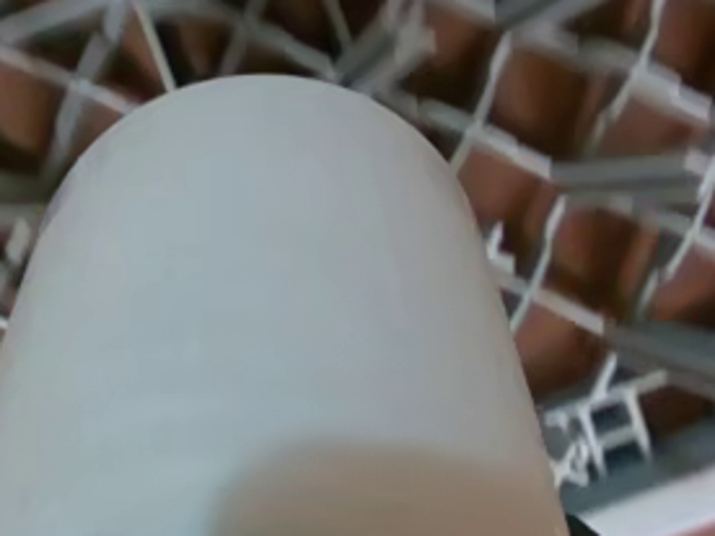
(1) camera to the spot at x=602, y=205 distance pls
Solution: 11.4 inches
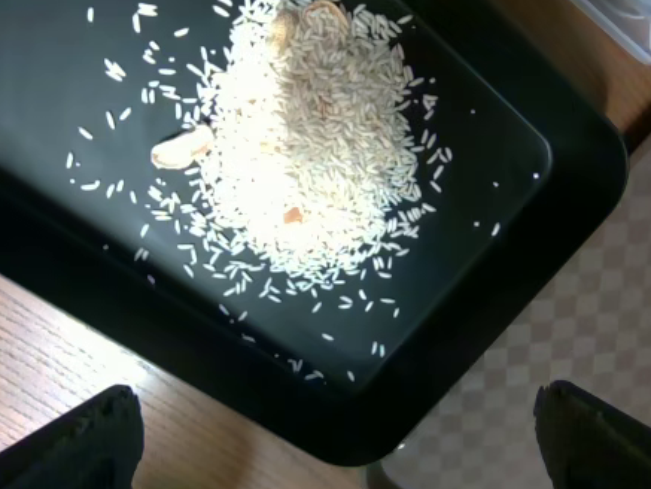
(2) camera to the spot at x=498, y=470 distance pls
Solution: 10.9 inches
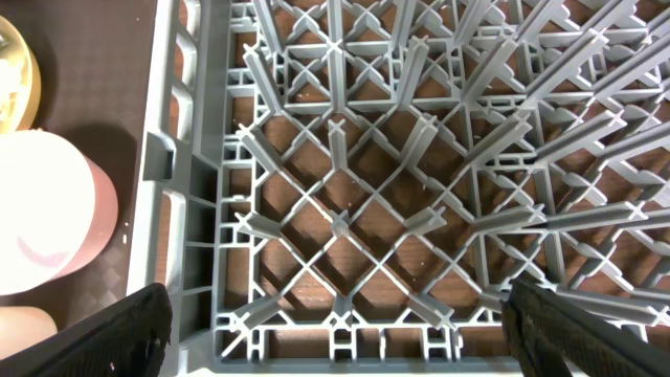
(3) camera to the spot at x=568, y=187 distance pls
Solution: 10.5 inches
